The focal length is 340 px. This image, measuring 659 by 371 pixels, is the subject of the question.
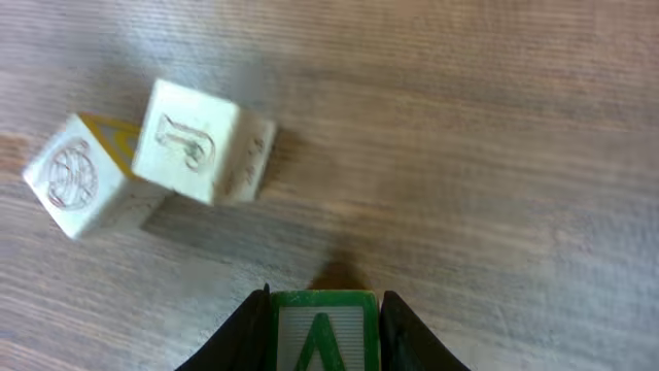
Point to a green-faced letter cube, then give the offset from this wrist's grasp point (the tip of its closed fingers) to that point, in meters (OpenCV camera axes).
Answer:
(323,322), offset (0.000, 0.000, -0.009)

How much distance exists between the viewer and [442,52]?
0.365 ft

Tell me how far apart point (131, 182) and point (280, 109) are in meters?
0.055

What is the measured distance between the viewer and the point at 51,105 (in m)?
0.144

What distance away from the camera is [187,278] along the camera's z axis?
0.130 m

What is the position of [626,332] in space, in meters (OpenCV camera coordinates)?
(0.091, 0.045, 0.100)

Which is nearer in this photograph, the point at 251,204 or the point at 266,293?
the point at 266,293

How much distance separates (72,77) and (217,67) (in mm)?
69

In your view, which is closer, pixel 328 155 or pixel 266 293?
pixel 266 293

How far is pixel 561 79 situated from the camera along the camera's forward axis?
0.104 metres

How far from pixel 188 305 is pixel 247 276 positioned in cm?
2.8

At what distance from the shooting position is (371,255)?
116 millimetres

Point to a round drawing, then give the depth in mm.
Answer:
(78,176), 105 mm

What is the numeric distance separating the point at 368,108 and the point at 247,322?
0.078 meters

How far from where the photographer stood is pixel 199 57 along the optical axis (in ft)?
0.424

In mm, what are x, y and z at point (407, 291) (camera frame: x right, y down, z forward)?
(28, 36, 113)

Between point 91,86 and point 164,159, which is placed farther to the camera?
point 91,86

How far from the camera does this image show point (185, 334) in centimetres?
13.1

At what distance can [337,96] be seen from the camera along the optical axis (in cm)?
11.8
